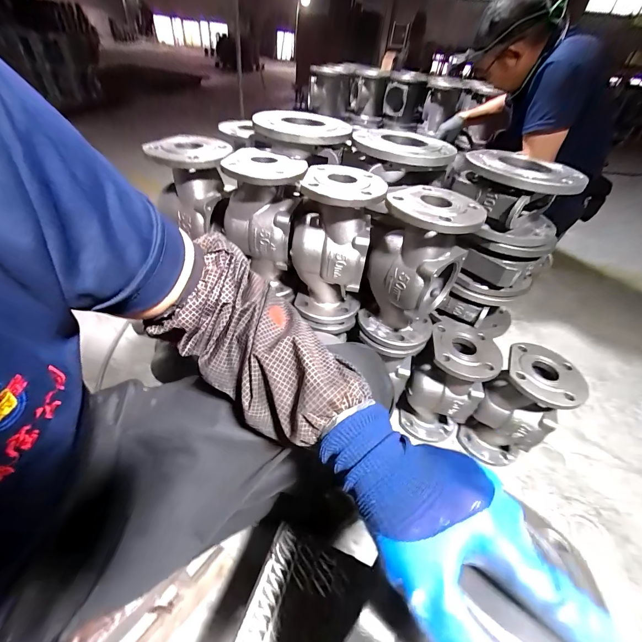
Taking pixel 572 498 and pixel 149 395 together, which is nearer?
pixel 149 395

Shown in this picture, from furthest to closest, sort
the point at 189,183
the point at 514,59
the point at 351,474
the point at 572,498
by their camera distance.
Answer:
1. the point at 514,59
2. the point at 572,498
3. the point at 189,183
4. the point at 351,474

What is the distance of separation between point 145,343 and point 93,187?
2.922 ft

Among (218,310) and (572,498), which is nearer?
(218,310)

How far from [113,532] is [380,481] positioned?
0.267 metres

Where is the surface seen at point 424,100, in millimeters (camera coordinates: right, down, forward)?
(553, -1181, 1657)

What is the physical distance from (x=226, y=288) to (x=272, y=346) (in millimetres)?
65

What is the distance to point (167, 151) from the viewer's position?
1.774ft

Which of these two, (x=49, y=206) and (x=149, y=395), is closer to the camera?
(x=49, y=206)

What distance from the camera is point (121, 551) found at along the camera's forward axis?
0.292 metres

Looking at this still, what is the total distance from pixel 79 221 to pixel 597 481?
1097mm

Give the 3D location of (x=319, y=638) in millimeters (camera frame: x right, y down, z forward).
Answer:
(-2, 382, 373)

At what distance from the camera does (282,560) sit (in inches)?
16.63

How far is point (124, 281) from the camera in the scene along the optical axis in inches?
7.99

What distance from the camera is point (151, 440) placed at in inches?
11.90

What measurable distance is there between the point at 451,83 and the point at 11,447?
1792 millimetres

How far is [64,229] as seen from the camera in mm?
169

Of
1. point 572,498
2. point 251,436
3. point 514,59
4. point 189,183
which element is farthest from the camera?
point 514,59

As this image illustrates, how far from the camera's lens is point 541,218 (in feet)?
2.099

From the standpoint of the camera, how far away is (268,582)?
15.88 inches

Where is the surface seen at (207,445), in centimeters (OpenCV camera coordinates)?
(-11.0, 12.1, 30.2)

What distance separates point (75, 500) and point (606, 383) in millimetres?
1332

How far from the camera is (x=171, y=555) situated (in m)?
0.309
